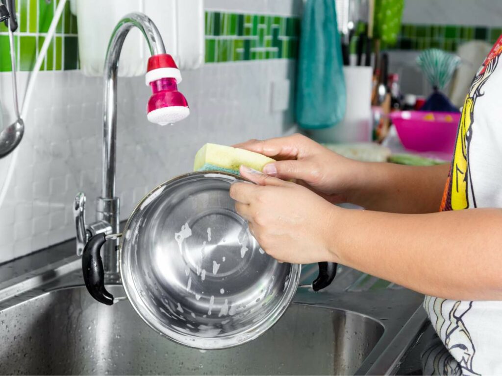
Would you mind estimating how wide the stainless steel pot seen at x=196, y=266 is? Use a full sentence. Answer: The stainless steel pot seen at x=196, y=266 measures 0.22 meters across.
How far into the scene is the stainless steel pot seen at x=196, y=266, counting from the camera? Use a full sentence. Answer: The estimated depth of the stainless steel pot seen at x=196, y=266 from the camera is 1.33 meters.
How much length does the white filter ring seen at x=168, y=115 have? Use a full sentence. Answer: The object referred to as the white filter ring seen at x=168, y=115 is roughly 0.05 meters long.
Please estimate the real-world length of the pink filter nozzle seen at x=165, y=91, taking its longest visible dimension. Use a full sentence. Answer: The estimate for the length of the pink filter nozzle seen at x=165, y=91 is 0.08 meters.
